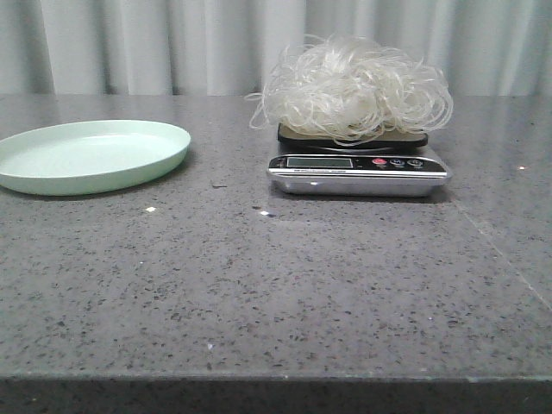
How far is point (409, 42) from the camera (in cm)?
79.6
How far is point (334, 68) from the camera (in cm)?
38.5
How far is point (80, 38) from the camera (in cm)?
73.7
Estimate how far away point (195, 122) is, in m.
0.841
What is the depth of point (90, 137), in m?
0.486
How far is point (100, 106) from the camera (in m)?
0.790
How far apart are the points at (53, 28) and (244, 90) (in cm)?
33.9
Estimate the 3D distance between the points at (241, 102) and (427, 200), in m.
0.536
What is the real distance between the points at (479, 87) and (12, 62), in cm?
86.5
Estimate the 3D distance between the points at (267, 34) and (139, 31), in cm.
22.0
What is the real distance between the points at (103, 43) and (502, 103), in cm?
73.9
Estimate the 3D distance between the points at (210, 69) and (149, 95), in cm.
12.1
